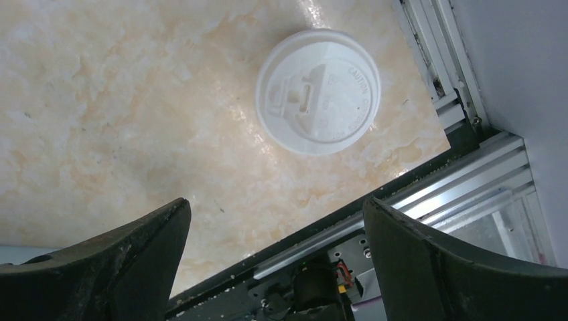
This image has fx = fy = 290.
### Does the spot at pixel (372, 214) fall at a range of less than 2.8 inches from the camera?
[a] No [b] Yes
[a] No

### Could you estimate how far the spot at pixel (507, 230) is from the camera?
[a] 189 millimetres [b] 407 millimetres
[b] 407 millimetres

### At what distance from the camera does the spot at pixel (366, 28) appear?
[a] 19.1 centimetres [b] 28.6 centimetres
[b] 28.6 centimetres

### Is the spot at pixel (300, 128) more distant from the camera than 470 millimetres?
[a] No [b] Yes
[a] No

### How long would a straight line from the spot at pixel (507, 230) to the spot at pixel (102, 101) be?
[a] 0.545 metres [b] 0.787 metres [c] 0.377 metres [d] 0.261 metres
[a] 0.545 metres

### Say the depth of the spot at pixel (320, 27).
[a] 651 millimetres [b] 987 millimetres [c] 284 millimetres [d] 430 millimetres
[c] 284 millimetres

